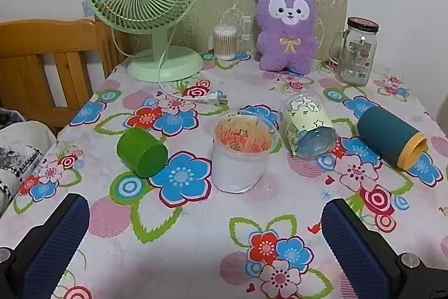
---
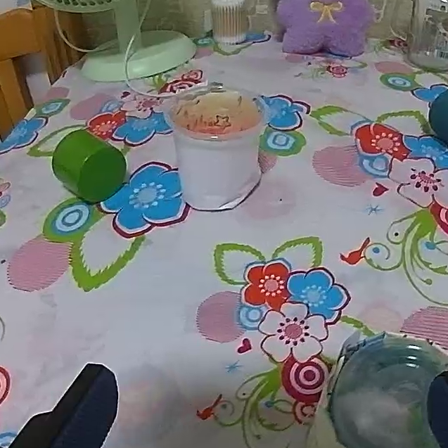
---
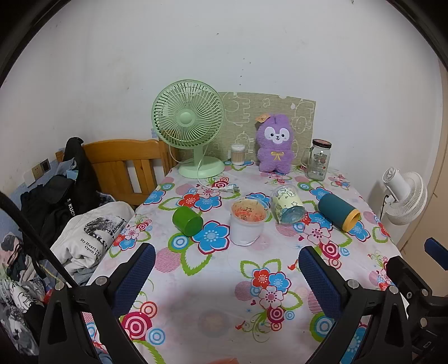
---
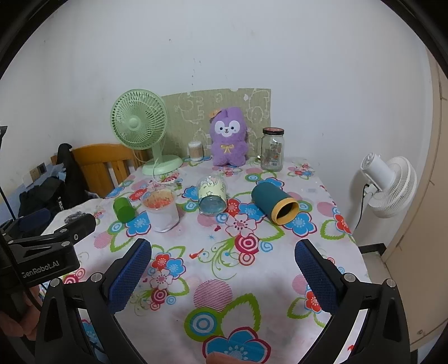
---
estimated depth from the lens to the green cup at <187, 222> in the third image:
331 millimeters.
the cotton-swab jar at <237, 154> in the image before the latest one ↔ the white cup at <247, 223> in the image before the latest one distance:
420 millimeters.
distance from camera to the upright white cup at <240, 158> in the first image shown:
288 millimeters.
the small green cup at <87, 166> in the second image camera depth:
318 millimeters.
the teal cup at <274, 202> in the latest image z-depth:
338 millimeters.
